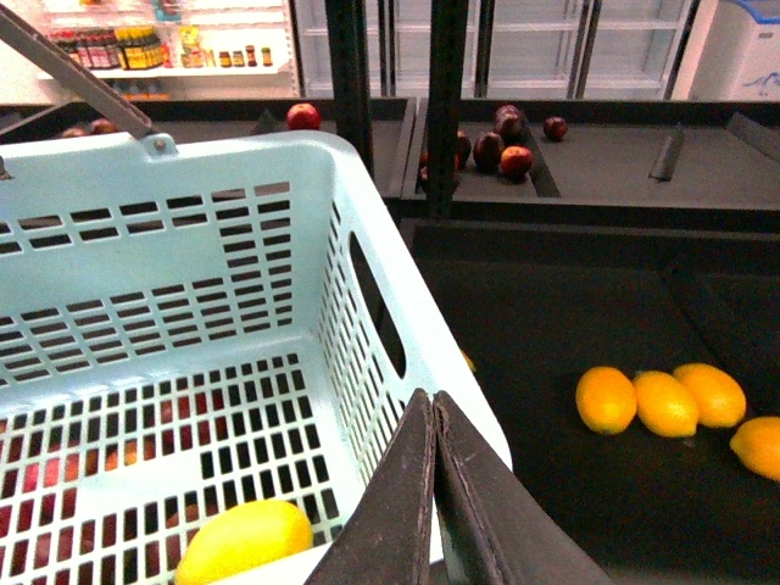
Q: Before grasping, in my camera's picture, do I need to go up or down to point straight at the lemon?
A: The gripper should go down.
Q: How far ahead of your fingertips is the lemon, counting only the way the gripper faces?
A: Approx. 9.4 centimeters.
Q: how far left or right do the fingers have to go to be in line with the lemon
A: 9.2 centimeters left, approximately.
